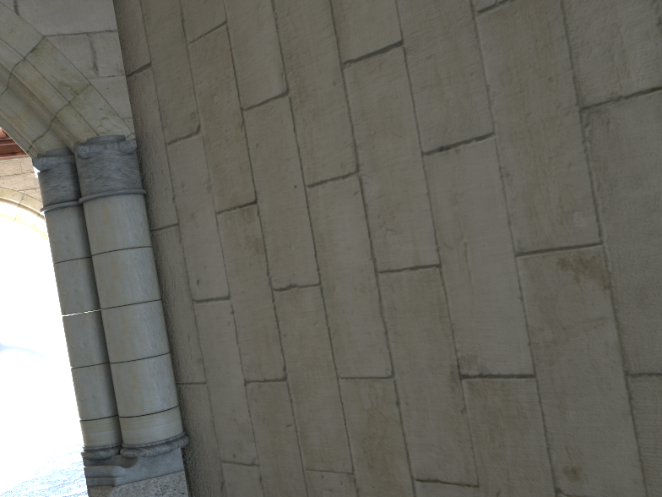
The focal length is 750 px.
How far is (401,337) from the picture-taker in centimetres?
241

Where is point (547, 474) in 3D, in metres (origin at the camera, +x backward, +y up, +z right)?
(-2.11, -0.64, 0.61)

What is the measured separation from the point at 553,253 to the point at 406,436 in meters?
0.79

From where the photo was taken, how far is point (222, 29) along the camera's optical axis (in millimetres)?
2845

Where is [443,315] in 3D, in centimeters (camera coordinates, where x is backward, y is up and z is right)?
(-229, -21, 34)

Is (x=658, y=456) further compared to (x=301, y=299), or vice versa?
(x=301, y=299)

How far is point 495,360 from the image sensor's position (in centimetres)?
219

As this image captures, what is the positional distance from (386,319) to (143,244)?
1224 mm

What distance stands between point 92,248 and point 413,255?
148 centimetres

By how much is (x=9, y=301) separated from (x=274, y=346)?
8310 mm

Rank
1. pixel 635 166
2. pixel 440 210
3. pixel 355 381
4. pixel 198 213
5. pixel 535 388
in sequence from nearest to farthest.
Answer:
pixel 635 166 < pixel 535 388 < pixel 440 210 < pixel 355 381 < pixel 198 213

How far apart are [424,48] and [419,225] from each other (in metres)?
0.52

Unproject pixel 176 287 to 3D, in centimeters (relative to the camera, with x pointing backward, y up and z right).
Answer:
(-319, -17, -67)

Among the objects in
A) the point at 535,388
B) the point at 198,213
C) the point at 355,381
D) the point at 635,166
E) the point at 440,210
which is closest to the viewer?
the point at 635,166

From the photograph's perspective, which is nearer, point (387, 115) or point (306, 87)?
point (387, 115)

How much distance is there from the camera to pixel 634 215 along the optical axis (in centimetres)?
190

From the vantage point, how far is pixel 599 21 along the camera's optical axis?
75.6 inches

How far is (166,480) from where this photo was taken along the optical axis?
10.0 ft

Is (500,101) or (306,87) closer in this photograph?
(500,101)

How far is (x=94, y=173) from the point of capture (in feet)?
10.1

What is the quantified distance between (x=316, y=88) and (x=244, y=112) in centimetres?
37

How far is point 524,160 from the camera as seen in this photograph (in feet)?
6.82

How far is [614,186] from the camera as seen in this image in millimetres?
1927
